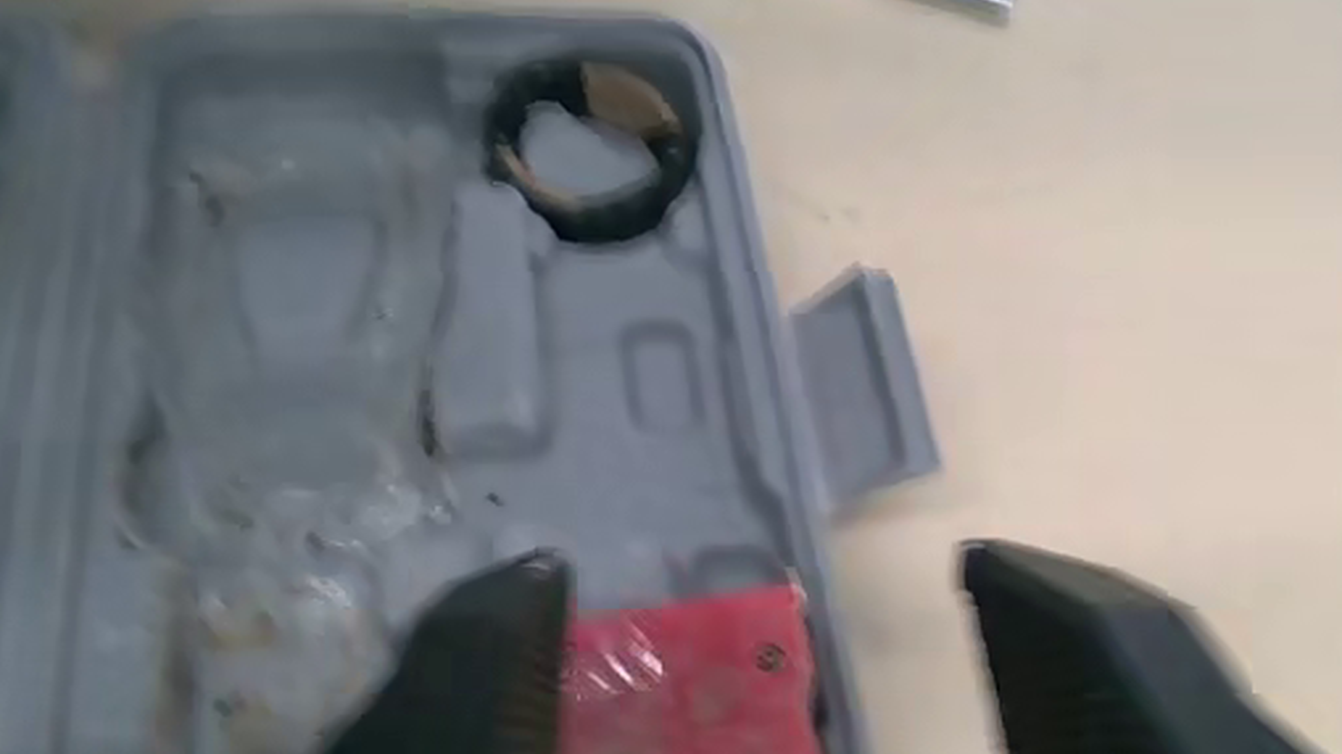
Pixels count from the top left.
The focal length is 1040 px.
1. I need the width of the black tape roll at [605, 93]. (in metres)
A grasp on the black tape roll at [605, 93] requires a jaw opening of about 0.045 m.
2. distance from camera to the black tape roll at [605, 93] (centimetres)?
Seen from the camera, the black tape roll at [605, 93] lies at a depth of 22.5 cm.
